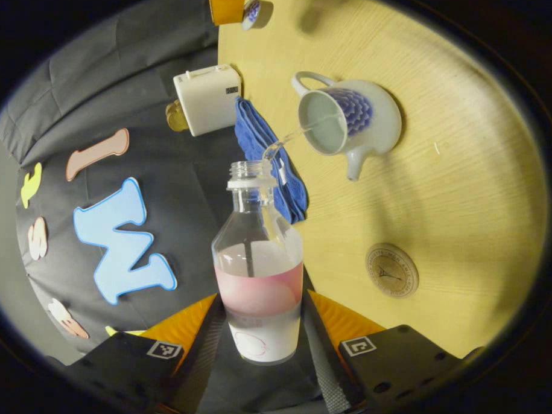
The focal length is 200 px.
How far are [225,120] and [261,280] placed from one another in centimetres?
52.6

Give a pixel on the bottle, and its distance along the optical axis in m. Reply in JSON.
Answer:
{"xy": [259, 263], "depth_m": 0.099}

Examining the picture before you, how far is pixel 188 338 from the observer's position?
0.227ft

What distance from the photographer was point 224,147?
0.50 m

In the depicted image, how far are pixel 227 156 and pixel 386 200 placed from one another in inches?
16.49

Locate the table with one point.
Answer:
(443, 191)

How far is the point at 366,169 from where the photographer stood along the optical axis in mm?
225

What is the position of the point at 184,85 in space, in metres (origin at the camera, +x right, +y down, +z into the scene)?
(-0.198, -0.318, 0.321)

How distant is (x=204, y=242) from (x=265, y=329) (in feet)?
1.24

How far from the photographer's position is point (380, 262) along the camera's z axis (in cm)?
25.7

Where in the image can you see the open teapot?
(353,121)

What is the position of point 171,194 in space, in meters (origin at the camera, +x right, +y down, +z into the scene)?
(-0.268, -0.038, 0.444)

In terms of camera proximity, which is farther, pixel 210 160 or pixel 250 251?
pixel 210 160

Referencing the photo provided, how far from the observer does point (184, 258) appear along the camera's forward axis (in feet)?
1.39

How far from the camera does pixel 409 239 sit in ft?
0.63

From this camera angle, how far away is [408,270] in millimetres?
205

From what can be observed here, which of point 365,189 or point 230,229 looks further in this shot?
point 365,189

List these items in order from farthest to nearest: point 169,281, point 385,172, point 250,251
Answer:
1. point 169,281
2. point 385,172
3. point 250,251

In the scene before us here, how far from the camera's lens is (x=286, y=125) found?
333 millimetres

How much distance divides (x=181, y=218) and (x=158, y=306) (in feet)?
0.95
